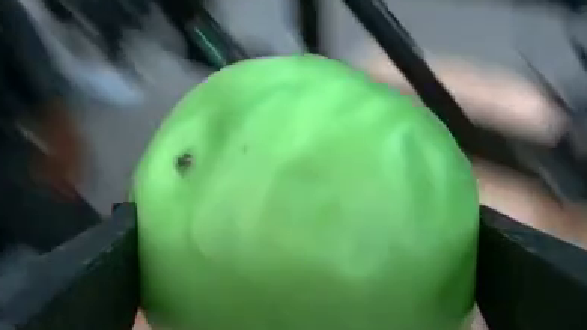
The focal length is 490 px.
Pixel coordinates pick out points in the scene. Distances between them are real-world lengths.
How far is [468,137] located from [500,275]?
0.515 m

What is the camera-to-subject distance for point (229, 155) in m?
0.085

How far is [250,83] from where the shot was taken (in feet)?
0.311

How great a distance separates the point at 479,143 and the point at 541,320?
52.5 cm

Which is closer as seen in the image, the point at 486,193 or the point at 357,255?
the point at 357,255

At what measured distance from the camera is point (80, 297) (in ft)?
0.237

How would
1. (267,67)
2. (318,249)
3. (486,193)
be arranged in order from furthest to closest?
1. (486,193)
2. (267,67)
3. (318,249)

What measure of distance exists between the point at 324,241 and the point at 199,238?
21 mm

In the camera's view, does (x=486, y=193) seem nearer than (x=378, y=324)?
No

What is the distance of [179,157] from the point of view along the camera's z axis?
0.293ft

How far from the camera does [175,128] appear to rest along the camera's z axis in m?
0.095

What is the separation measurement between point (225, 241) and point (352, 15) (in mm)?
513

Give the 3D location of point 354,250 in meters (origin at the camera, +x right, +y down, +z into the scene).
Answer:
(0.010, 0.014, 0.080)

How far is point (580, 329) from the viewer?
0.075 meters

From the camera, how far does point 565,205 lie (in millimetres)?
532

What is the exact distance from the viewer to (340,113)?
89 millimetres

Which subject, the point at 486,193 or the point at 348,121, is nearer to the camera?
the point at 348,121

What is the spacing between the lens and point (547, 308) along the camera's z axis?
82 millimetres

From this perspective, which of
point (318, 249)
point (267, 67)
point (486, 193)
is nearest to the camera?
point (318, 249)

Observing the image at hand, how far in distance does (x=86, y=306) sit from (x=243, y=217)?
0.091 feet

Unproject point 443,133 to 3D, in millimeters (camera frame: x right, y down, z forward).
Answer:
(30, -7, 100)

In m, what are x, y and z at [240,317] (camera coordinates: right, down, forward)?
(-0.009, 0.025, 0.082)

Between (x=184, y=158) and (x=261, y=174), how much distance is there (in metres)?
0.016
